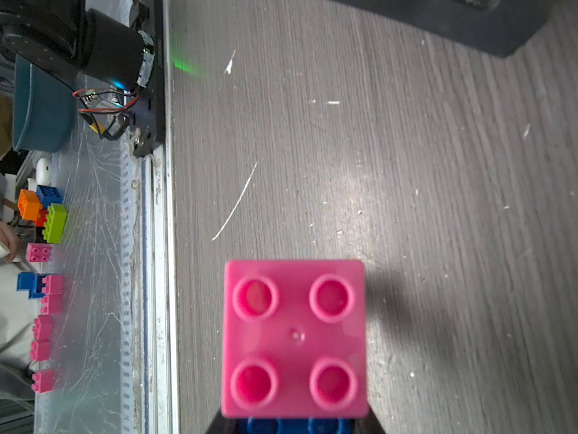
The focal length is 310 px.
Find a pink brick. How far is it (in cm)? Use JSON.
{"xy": [295, 345], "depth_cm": 7.1}
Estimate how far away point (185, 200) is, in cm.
30.9
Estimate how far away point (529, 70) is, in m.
0.129
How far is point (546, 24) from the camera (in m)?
0.126
